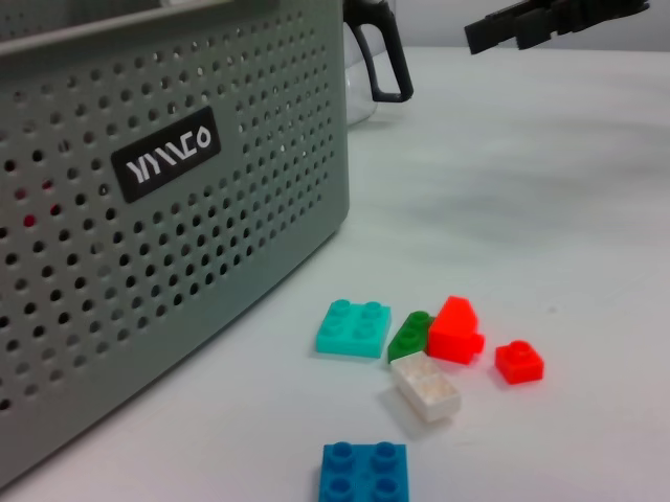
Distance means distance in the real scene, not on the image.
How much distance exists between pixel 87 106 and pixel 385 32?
0.404m

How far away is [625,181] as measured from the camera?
454 mm

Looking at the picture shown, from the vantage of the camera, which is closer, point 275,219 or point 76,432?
point 76,432

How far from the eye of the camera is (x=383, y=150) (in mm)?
556

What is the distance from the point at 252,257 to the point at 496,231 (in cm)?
16.6

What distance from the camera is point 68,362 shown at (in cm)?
24.6

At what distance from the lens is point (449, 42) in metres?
0.942

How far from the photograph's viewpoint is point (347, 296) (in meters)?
0.353

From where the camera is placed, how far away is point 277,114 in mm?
326

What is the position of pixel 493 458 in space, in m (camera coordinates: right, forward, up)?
(0.063, 0.244, -0.077)

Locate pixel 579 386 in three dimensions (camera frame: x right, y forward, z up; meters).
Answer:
(0.107, 0.275, -0.056)

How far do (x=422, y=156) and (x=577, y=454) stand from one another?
1.092 feet

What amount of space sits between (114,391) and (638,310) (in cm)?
25.0

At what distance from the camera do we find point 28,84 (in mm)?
211

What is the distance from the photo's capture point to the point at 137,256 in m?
0.262

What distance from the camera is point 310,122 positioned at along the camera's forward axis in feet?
1.160

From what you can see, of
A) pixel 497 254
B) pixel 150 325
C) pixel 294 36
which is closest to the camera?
pixel 150 325

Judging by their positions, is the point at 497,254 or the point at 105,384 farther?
the point at 497,254

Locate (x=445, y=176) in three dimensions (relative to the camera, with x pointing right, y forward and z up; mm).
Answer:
(90, 491, 61)

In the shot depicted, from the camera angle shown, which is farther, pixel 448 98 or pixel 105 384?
pixel 448 98

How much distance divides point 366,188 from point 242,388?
0.764 feet

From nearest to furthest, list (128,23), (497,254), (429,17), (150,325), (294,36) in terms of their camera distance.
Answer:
(128,23) → (150,325) → (294,36) → (497,254) → (429,17)

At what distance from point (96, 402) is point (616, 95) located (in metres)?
0.570
